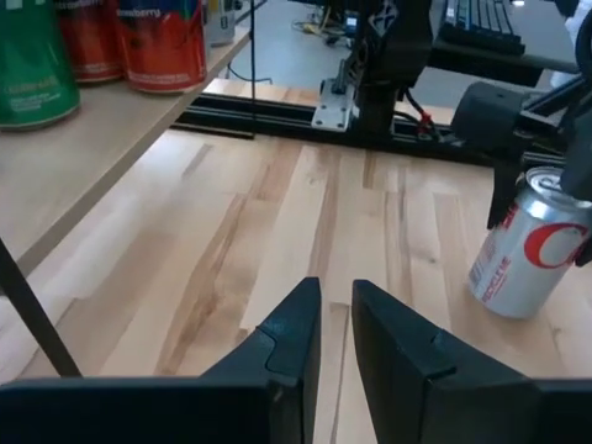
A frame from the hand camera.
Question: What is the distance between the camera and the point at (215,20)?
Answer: 0.391 meters

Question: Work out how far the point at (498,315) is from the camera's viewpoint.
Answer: 0.353 meters

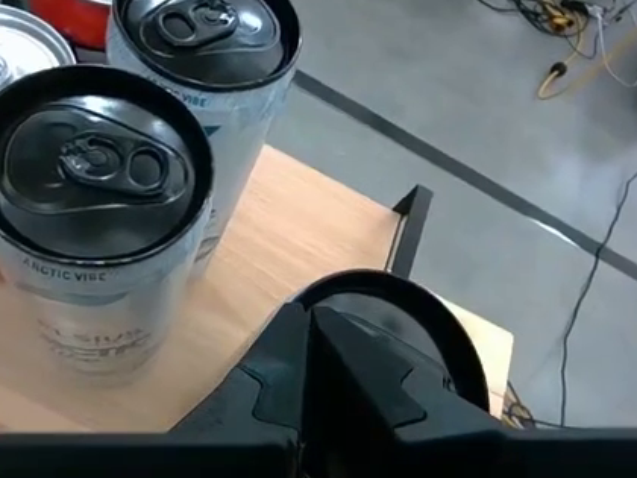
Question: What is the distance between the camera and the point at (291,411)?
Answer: 0.062 meters

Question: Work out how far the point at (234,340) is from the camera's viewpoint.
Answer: 0.263 meters

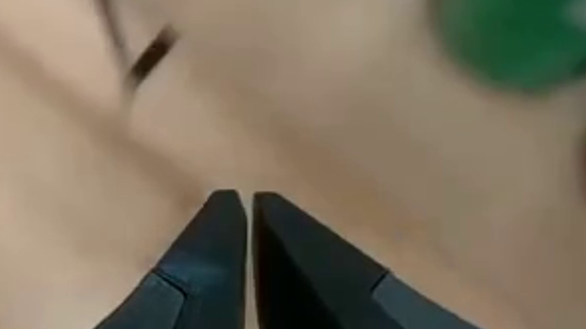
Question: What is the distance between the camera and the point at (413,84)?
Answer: 0.249 meters

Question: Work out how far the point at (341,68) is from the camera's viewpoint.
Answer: 0.246 meters

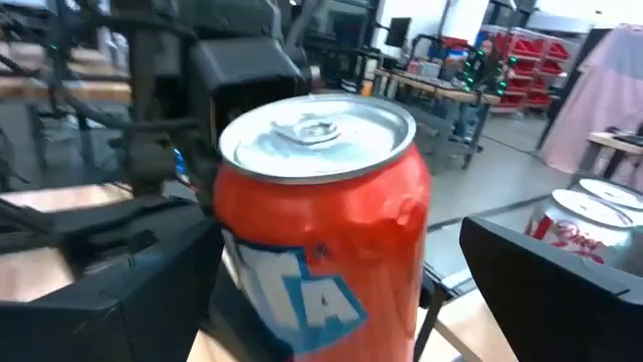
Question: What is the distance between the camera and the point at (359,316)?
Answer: 0.092 meters

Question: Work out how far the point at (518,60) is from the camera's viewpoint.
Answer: 5.165 meters

